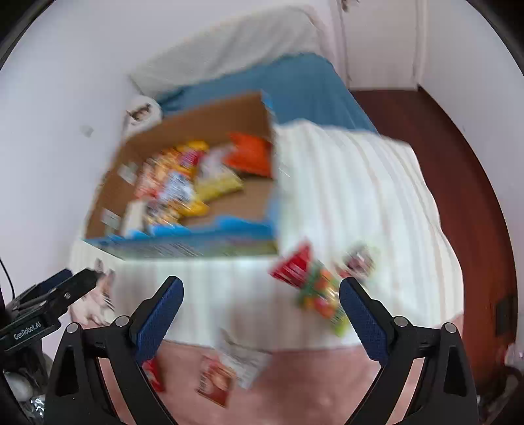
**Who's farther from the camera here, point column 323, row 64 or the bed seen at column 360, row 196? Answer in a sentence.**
Given point column 323, row 64 and the bed seen at column 360, row 196, the farther one from the lens is point column 323, row 64.

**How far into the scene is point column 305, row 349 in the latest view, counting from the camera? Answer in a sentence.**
From the look of it, point column 305, row 349 in the latest view is 0.247 meters from the camera.

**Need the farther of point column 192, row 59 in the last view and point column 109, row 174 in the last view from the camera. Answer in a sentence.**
Looking at point column 192, row 59 in the last view and point column 109, row 174 in the last view, the one further back is point column 192, row 59 in the last view.

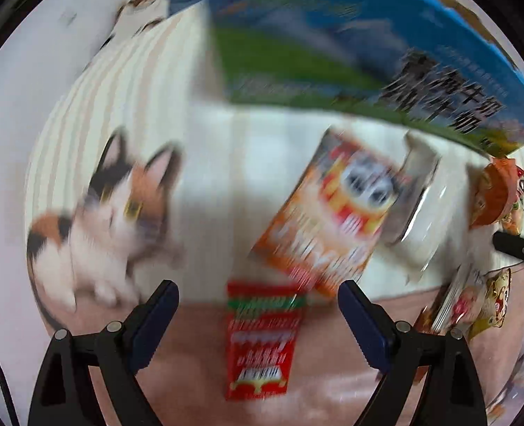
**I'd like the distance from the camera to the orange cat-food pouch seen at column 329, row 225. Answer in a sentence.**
The distance between the lens and the orange cat-food pouch seen at column 329, row 225 is 0.155 meters.

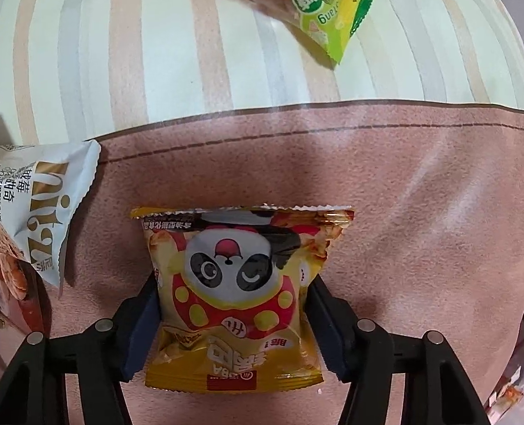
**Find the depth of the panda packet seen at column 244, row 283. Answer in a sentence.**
The panda packet seen at column 244, row 283 has a depth from the camera of 0.082 meters.

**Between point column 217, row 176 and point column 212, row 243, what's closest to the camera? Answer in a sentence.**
Point column 217, row 176 and point column 212, row 243 differ in depth, and the closer of them is point column 212, row 243.

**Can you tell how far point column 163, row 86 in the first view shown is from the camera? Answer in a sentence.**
The range from the camera to point column 163, row 86 in the first view shown is 1.279 meters.

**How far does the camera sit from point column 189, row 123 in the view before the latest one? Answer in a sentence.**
Point column 189, row 123 in the view before the latest one lies at roughly 0.183 meters from the camera.

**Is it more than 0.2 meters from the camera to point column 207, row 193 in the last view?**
nope

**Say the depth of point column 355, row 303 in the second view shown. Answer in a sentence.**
The distance between the lens and point column 355, row 303 in the second view shown is 0.088 meters.

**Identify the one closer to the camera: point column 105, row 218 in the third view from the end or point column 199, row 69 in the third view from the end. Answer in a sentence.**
Between point column 105, row 218 in the third view from the end and point column 199, row 69 in the third view from the end, the one closer to the camera is point column 105, row 218 in the third view from the end.

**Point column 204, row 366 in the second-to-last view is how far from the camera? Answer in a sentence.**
The camera is separated from point column 204, row 366 in the second-to-last view by 0.185 meters.

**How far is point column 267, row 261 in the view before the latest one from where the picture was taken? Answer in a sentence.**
The range from the camera to point column 267, row 261 in the view before the latest one is 0.161 meters.

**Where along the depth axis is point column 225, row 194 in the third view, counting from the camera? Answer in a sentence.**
The camera is separated from point column 225, row 194 in the third view by 0.113 meters.

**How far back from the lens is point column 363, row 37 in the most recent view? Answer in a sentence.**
The estimated depth of point column 363, row 37 in the most recent view from the camera is 0.098 meters.

